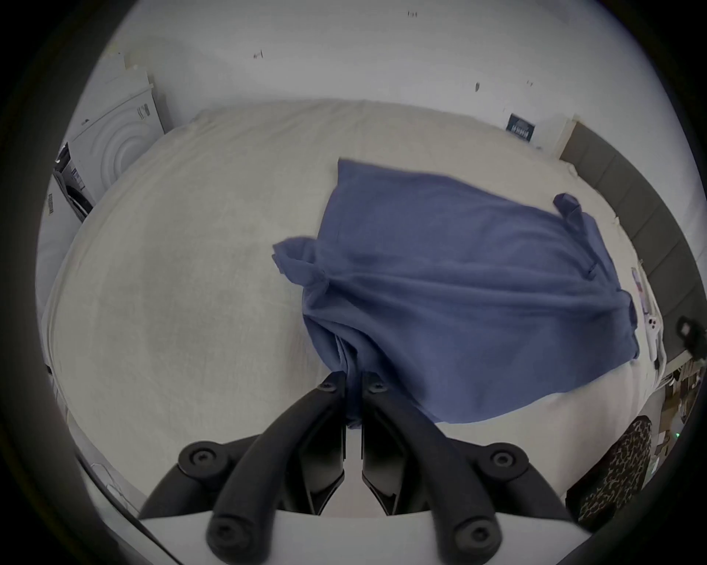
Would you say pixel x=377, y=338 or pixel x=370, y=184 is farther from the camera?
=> pixel x=370, y=184
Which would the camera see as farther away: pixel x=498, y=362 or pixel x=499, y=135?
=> Pixel x=499, y=135 sits farther back.
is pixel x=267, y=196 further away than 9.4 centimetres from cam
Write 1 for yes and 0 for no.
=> 1
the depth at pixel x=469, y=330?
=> Somewhere near 15.1 centimetres.
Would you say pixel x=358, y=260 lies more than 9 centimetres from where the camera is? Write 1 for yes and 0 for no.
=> 1
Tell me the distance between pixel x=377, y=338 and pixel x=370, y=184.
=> That's roughly 19.7 centimetres.
